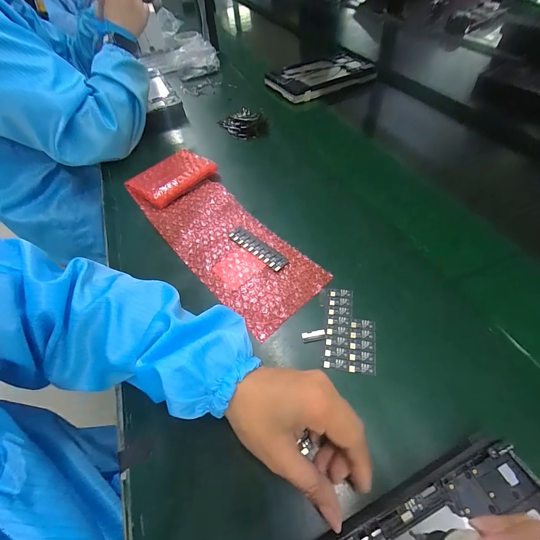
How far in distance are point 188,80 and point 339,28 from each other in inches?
36.12

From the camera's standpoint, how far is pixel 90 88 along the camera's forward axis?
478 mm

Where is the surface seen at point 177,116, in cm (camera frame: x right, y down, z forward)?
(-20.5, -34.0, 62.1)

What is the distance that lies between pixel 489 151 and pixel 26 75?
1028mm

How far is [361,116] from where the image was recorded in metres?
0.851

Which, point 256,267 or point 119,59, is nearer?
point 256,267

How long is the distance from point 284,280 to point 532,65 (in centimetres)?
78.5

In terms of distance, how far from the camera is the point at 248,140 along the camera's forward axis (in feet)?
1.851

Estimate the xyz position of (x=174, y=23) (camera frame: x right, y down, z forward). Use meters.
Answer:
(-0.390, -1.007, 1.142)

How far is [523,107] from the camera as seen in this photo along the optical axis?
2.216 ft

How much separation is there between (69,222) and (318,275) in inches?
23.97

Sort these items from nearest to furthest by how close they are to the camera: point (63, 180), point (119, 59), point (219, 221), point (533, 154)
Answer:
point (219, 221) → point (119, 59) → point (63, 180) → point (533, 154)

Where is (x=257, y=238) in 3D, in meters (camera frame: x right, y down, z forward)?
(-0.017, -0.044, 0.388)

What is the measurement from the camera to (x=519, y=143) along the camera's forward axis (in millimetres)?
713

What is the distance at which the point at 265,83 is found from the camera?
70.7 cm

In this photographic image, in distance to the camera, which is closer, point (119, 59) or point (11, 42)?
point (11, 42)

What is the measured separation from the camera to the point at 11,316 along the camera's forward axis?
20.6cm

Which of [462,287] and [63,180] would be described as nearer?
[462,287]

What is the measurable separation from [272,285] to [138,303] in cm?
15.0

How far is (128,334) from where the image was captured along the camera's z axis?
0.806 ft

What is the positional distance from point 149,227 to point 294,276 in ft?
0.816

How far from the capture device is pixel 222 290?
1.140ft

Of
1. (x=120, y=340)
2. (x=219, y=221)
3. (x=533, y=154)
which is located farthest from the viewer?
(x=533, y=154)
